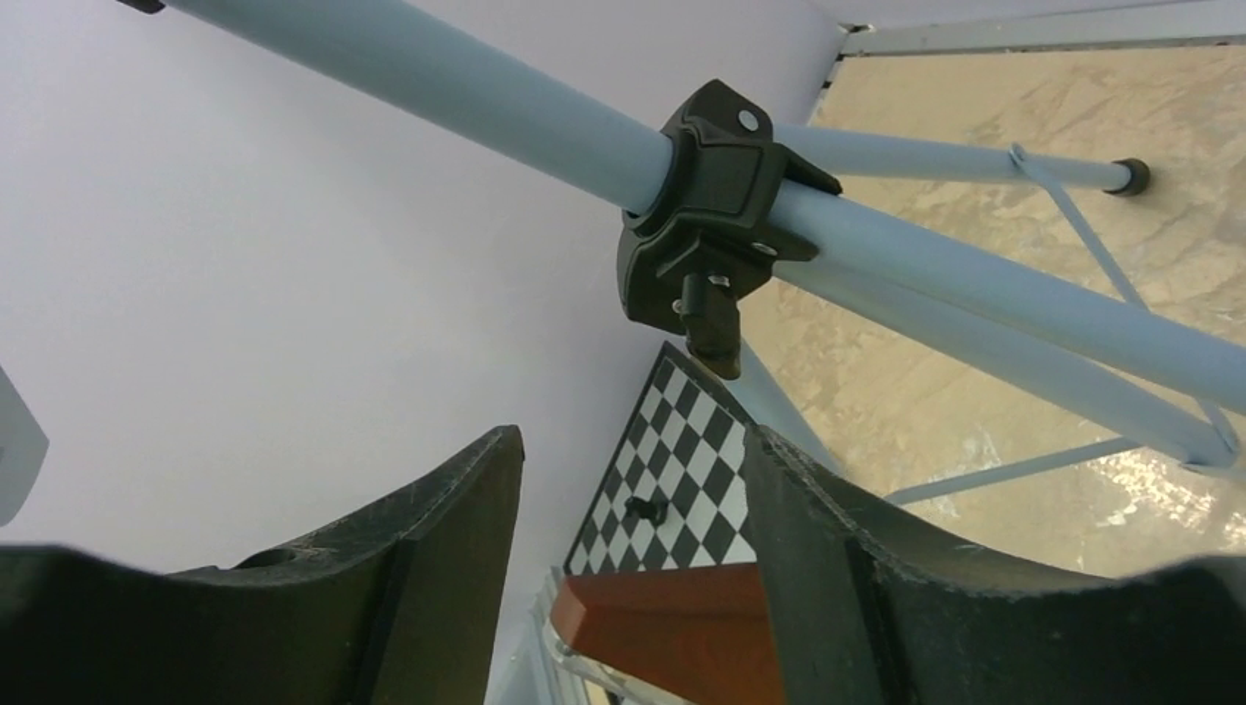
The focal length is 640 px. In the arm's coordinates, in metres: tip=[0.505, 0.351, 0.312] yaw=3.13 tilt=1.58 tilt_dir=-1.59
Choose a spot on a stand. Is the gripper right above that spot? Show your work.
Stand: at (738, 213)
Where the gripper would land: (1225, 682)
Offset right in the picture ≈ 0.059 m (measured parallel to the ground, though from here the point appears left of the landing spot)
Offset up in the picture ≈ 0.025 m
Picture right, in the arm's axes = (cos(yaw), sin(yaw)) = (cos(3.13), sin(3.13)) = (-1.000, 0.012)
Picture up, in the arm's axes = (-sin(yaw), cos(yaw)) = (-0.012, -1.000)
Move = offset right × picture right + offset up × picture up = 0.059 × (-1.000, 0.012) + 0.025 × (-0.012, -1.000) = (-0.059, -0.024) m
New position = tip + move = (0.505, 0.351) + (-0.059, -0.024) = (0.446, 0.327) m
Length of the move = √((-0.059)² + (-0.024)²) = 0.064 m
Lined up (within 0.02 m)? 0.064 ≥ 0.02, so no
